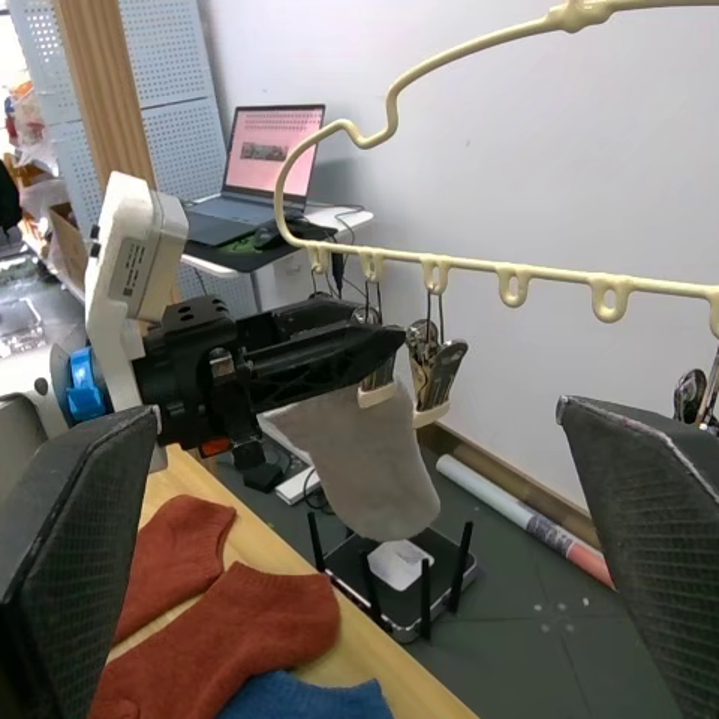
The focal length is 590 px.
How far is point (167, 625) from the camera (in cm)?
39.7
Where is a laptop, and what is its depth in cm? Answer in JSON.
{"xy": [265, 135], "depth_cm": 138.8}
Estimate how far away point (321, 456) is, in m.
0.346
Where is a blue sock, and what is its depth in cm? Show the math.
Pixel: (277, 695)
Edges: (235, 695), (382, 695)
Apparent size = 382 - 235 = 147 px
Physical size ≈ 8.9 cm
Depth = focal length · physical size / apparent size = 590 · 8.9 / 147 = 35.7 cm
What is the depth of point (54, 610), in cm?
6.4
